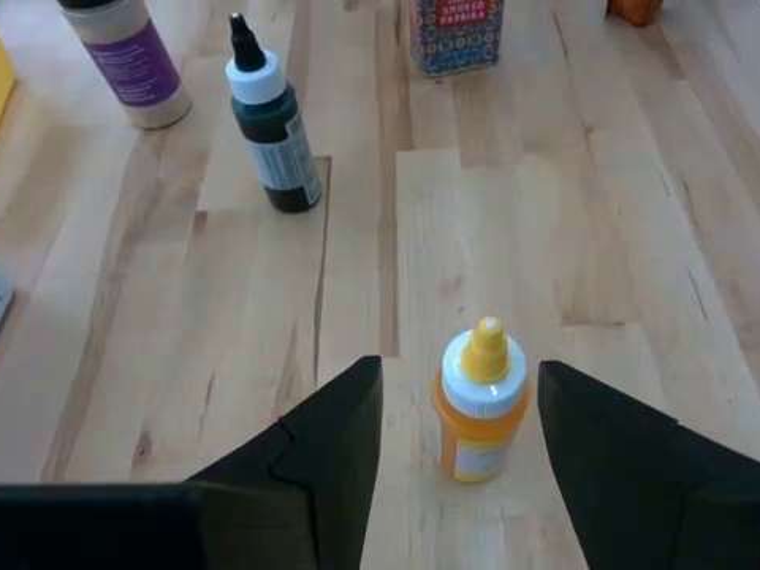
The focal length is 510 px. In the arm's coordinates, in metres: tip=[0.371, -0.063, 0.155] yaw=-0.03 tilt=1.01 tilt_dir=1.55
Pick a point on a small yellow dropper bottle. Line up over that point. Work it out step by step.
Small yellow dropper bottle: at (477, 402)
Spot straight below the gripper: (446, 536)
Error right in the picture ≈ 0.008 m
Error up in the picture ≈ 0.018 m
Picture right, in the arm's axes = (cos(yaw), sin(yaw)) = (cos(-0.03), sin(-0.03)) = (1.000, -0.030)
Picture up, in the arm's axes = (-sin(yaw), cos(yaw)) = (0.030, 1.000)
Move = error right × picture right + error up × picture up = 0.008 × (1.000, -0.030) + 0.018 × (0.030, 1.000) = (0.009, 0.018) m
Target = tip + move = (0.371, -0.063) + (0.009, 0.018) = (0.380, -0.045) m
Distance to move = √(0.009² + 0.018²) = 0.02012 m
Lined up before the move (within 0.02 m)? 0.02012 ≥ 0.02, so no
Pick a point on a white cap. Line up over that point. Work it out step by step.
White cap: at (255, 81)
Spot straight below the gripper: (446, 536)
Error right in the picture ≈ -0.089 m
Error up in the picture ≈ 0.184 m
Picture right, in the arm's axes = (cos(yaw), sin(yaw)) = (cos(-0.03), sin(-0.03)) = (1.000, -0.030)
Picture up, in the arm's axes = (-sin(yaw), cos(yaw)) = (0.030, 1.000)
Move = error right × picture right + error up × picture up = -0.089 × (1.000, -0.030) + 0.184 × (0.030, 1.000) = (-0.083, 0.187) m
Target = tip + move = (0.371, -0.063) + (-0.083, 0.187) = (0.288, 0.124) m
Distance to move = √((-0.083)² + 0.187²) = 0.205 m
Lined up before the move (within 0.02 m)? 0.205 ≥ 0.02, so no
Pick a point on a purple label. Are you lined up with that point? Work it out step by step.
Purple label: at (125, 59)
Spot straight below the gripper: (446, 536)
Error right in the picture ≈ -0.199 m
Error up in the picture ≈ 0.271 m
Picture right, in the arm's axes = (cos(yaw), sin(yaw)) = (cos(-0.03), sin(-0.03)) = (1.000, -0.030)
Picture up, in the arm's axes = (-sin(yaw), cos(yaw)) = (0.030, 1.000)
Move = error right × picture right + error up × picture up = -0.199 × (1.000, -0.030) + 0.271 × (0.030, 1.000) = (-0.191, 0.277) m
Target = tip + move = (0.371, -0.063) + (-0.191, 0.277) = (0.180, 0.214) m
Distance to move = √((-0.191)² + 0.277²) = 0.336 m
Lined up (within 0.02 m)? 0.336 ≥ 0.02, so no
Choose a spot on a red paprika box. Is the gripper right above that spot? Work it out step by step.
Red paprika box: at (455, 32)
Spot straight below the gripper: (446, 536)
Error right in the picture ≈ 0.019 m
Error up in the picture ≈ 0.325 m
Picture right, in the arm's axes = (cos(yaw), sin(yaw)) = (cos(-0.03), sin(-0.03)) = (1.000, -0.030)
Picture up, in the arm's axes = (-sin(yaw), cos(yaw)) = (0.030, 1.000)
Move = error right × picture right + error up × picture up = 0.019 × (1.000, -0.030) + 0.325 × (0.030, 1.000) = (0.029, 0.324) m
Target = tip + move = (0.371, -0.063) + (0.029, 0.324) = (0.400, 0.261) m
Distance to move = √(0.029² + 0.324²) = 0.325 m
Lined up (within 0.02 m)? 0.325 ≥ 0.02, so no
